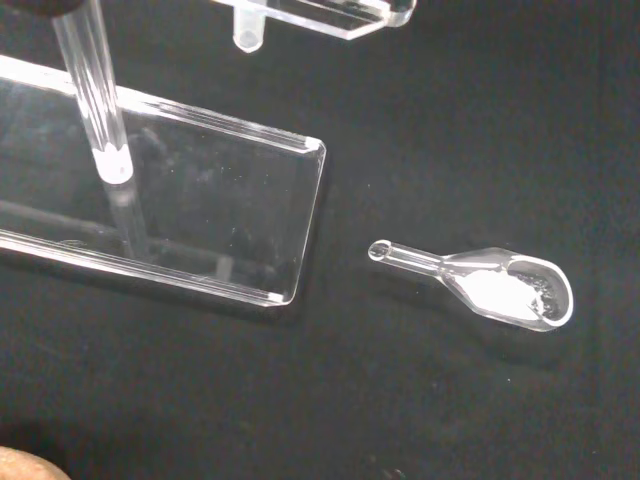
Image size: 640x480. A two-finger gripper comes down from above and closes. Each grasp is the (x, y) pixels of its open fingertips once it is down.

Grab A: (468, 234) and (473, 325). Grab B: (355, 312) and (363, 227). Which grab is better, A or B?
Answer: A

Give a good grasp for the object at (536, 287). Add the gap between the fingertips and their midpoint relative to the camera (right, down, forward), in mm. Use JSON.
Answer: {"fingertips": [[463, 315], [470, 235]], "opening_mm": 45, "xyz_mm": [74, 17, 316]}

